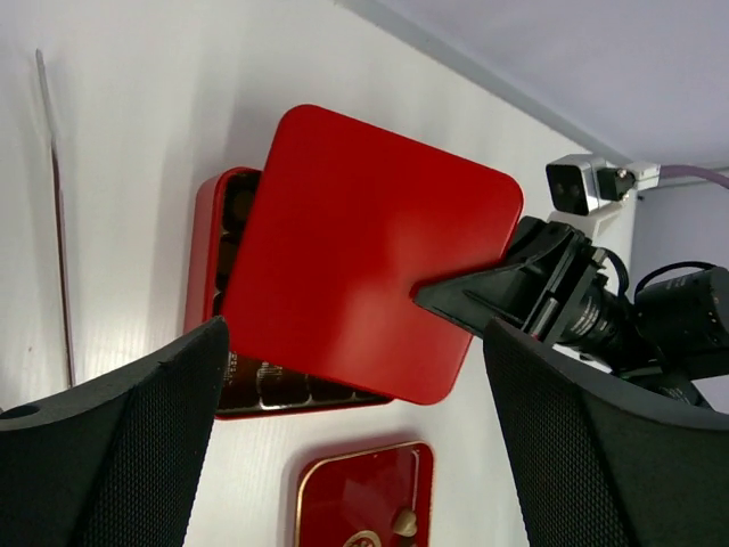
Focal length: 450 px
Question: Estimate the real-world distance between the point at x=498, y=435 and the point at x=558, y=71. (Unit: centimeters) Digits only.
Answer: 46.3

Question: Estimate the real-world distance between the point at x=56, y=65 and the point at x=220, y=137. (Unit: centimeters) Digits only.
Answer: 11.5

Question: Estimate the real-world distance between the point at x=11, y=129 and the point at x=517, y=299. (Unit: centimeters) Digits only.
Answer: 35.6

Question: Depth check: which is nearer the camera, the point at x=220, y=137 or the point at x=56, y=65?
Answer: point at x=56, y=65

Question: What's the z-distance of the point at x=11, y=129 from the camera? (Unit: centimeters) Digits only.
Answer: 28.5

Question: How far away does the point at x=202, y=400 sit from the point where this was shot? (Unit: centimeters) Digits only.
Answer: 12.1

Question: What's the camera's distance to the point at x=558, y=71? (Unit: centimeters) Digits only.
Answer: 53.9

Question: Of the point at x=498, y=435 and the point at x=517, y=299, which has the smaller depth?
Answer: point at x=517, y=299

